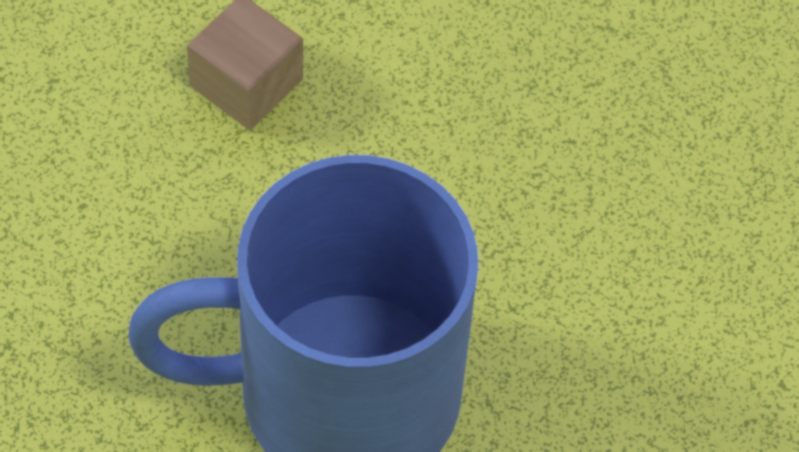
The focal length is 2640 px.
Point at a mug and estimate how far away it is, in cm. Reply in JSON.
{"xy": [342, 295], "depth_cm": 93.1}
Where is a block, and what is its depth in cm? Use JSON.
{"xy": [245, 62], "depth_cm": 94.7}
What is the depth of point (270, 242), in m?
0.87
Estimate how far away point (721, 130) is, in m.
0.97
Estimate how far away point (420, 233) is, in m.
0.88
